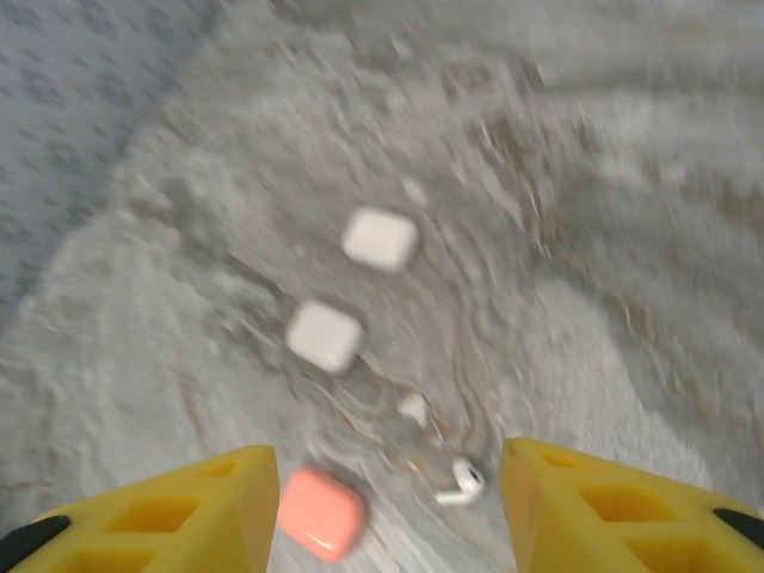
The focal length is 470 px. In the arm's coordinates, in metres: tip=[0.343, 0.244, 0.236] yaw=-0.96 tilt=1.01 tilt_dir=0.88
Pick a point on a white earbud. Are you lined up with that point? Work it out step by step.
White earbud: pixel (470, 482)
Spot straight below the gripper: (533, 510)
Error right in the image ~ -0.032 m
Error up in the image ~ 0.015 m
Image right, in the arm's axes = (cos(yaw), sin(yaw)) = (cos(-0.96), sin(-0.96)) = (0.574, -0.819)
Image up, in the arm's axes = (-sin(yaw), cos(yaw)) = (0.819, 0.574)
Move = error right * image right + error up * image up = -0.032 * (0.574, -0.819) + 0.015 * (0.819, 0.574) = (-0.006, 0.035) m
Goal = tip + move = (0.343, 0.244) + (-0.006, 0.035) = (0.337, 0.279) m
Length of the move = sqrt((-0.006)**2 + 0.035**2) = 0.036 m
Lined up (within 0.02 m)? 0.036 >= 0.02, so no
